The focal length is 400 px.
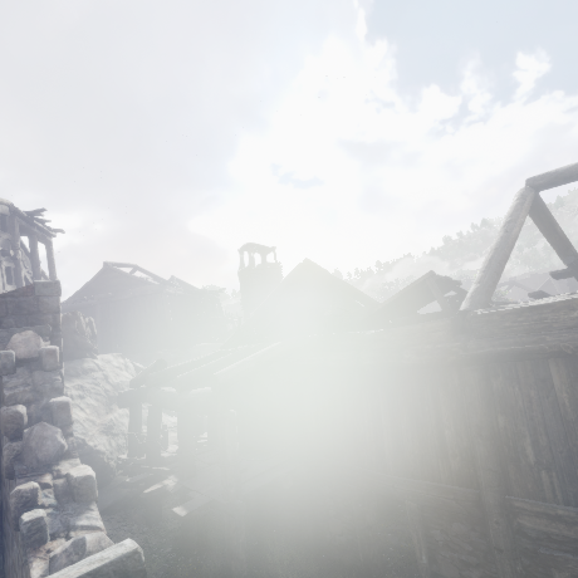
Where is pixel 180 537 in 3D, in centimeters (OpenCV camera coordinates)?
(-295, 679, 1133)

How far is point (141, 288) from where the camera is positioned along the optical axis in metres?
35.9

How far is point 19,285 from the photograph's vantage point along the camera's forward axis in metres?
21.9

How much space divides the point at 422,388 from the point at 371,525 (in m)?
3.42

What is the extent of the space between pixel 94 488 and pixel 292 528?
284 inches

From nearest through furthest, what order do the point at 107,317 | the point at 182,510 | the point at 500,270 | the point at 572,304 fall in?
the point at 572,304
the point at 500,270
the point at 182,510
the point at 107,317

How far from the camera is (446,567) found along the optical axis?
281 inches

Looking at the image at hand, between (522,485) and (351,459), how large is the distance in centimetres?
362

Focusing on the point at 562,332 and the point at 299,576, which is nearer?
the point at 562,332

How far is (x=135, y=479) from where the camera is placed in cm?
1132

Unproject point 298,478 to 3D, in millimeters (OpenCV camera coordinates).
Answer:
(247, 4592, 9901)

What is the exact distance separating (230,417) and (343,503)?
10.5ft

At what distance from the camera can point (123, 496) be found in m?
13.8

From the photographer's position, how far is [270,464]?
34.0 feet

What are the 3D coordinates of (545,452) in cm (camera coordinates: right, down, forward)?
(383, 244, 593)

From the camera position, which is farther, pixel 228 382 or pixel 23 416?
pixel 228 382

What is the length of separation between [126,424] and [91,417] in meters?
1.75

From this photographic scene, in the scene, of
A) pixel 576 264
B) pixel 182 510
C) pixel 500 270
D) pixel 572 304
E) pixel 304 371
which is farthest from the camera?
pixel 576 264

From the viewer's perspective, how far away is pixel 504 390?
641 cm

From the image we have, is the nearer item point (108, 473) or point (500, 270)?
point (500, 270)

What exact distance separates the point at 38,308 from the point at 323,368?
20.0 ft

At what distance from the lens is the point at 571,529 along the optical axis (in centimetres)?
568

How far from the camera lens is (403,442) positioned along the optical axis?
7.93 metres
